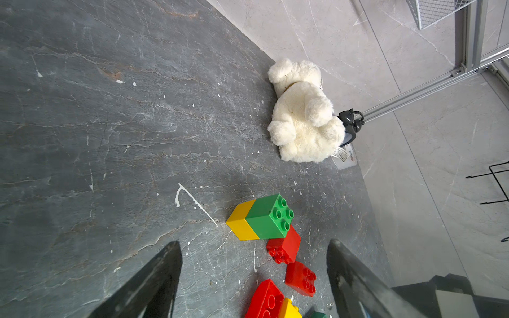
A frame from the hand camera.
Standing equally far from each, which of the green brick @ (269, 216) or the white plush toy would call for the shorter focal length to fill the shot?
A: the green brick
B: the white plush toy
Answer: B
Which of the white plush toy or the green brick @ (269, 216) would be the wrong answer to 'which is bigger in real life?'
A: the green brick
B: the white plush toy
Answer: A
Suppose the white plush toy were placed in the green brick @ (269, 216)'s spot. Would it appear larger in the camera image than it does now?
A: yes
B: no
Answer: A
